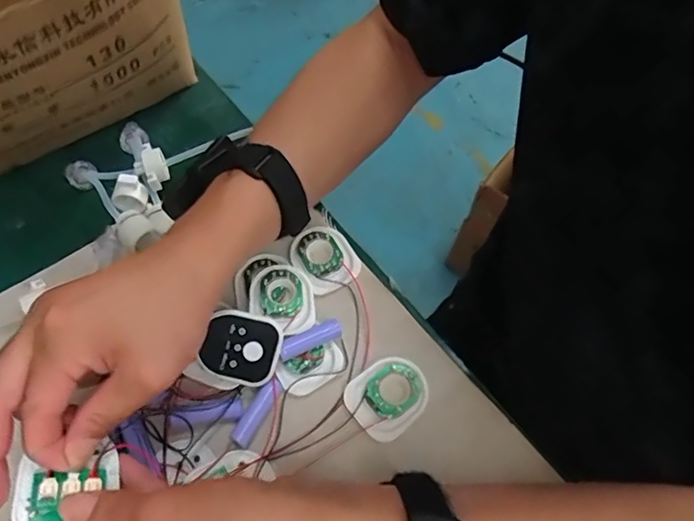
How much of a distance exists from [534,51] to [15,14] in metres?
0.318

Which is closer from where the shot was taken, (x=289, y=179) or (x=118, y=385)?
(x=118, y=385)

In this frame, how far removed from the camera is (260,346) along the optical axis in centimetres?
35.9

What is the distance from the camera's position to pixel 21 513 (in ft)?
0.832

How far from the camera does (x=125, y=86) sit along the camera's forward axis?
0.443 metres

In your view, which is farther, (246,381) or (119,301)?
(246,381)

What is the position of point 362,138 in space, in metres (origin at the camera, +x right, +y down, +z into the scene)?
(0.011, -0.091, 0.396)

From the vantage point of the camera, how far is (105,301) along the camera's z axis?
0.826 feet

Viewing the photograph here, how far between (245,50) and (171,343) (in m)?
1.663

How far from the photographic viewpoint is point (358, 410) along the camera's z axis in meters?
0.367

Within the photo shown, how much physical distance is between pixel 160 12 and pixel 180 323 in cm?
27.1

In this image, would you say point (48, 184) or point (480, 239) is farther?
point (480, 239)

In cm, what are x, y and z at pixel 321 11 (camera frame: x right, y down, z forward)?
(-9.3, -88.5, 187.6)

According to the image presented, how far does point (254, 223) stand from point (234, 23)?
1.662 m

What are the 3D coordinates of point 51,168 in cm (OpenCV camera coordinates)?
(-26.7, -8.3, 46.5)

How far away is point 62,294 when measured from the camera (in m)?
0.257

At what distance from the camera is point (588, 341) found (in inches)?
14.63

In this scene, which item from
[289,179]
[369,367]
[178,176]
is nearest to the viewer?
[289,179]

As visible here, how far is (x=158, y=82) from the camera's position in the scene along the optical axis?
1.548 feet

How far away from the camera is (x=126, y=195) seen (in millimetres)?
424

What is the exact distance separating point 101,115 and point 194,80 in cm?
9.8

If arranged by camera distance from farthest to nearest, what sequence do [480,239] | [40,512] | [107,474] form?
[480,239] > [107,474] > [40,512]

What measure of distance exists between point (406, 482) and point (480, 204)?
0.951m
